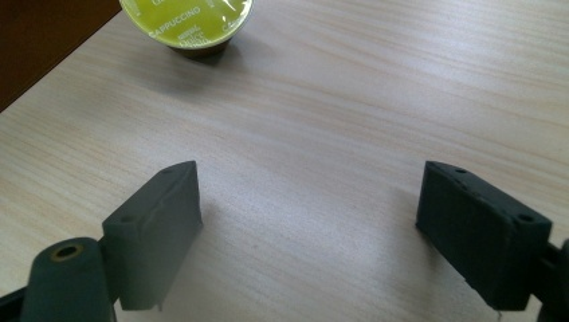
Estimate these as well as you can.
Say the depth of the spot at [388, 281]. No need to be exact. Around 0.10 metres.
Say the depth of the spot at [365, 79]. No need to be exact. Around 0.14 metres.
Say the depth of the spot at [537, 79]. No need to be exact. Around 0.14 metres.
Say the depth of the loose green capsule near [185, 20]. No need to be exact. Around 0.11 metres.
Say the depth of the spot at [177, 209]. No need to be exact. Around 0.08 metres.
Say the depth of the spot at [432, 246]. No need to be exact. Around 0.10 metres.
